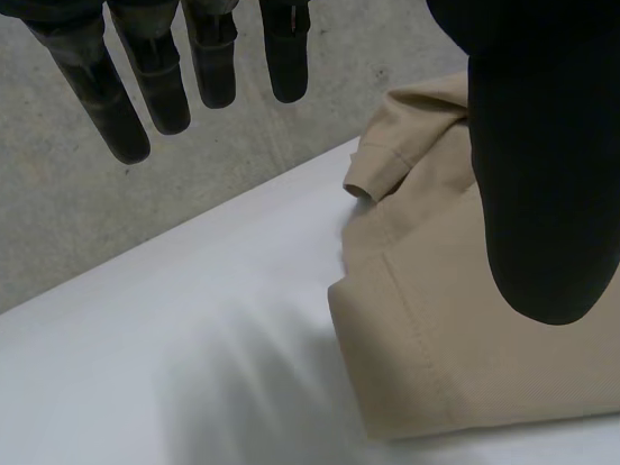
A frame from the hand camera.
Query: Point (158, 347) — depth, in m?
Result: 0.385
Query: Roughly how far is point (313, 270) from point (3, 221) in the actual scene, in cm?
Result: 41.8
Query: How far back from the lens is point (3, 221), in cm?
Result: 54.7
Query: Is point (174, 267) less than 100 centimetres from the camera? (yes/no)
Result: Yes
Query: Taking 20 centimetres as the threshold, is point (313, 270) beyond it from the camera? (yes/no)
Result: Yes
